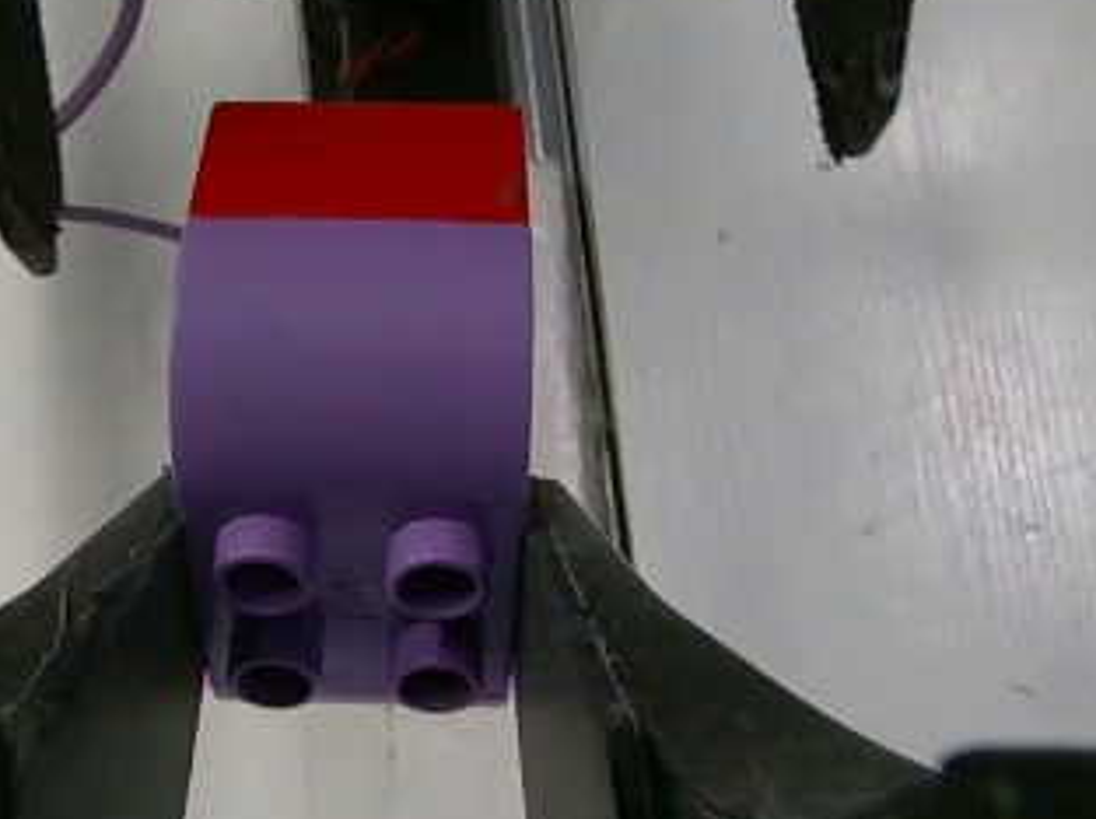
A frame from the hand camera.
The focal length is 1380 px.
Input: Hit the purple brick located at [348, 355] from its left side, as seen in the image: would it move toward the picture's middle?
[A] no [B] yes
Output: [B]
Input: Starting at the middle of the photo, does the path to the purple brick located at [348, 355] head away from or towards the left border?
[A] towards [B] away from
Output: [A]
